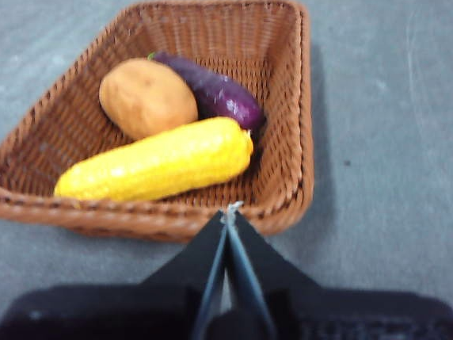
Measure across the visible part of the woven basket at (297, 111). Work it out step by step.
Physical size ≈ 19.3 cm
Edges: (18, 123), (310, 117)
Size in the image = √((310 − 18)² + (123 − 117)²) = 292 px
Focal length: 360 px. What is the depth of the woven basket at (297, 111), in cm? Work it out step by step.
Distance from the camera = focal length × physical size / size in the image = 360 × 19.3 / 292 = 23.8 cm
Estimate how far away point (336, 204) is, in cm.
25.3
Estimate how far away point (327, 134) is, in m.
0.31
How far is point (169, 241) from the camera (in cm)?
22.3
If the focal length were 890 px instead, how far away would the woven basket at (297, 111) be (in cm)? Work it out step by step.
Distance from the camera = focal length × physical size / size in the image = 890 × 19.3 / 292 = 58.8 cm
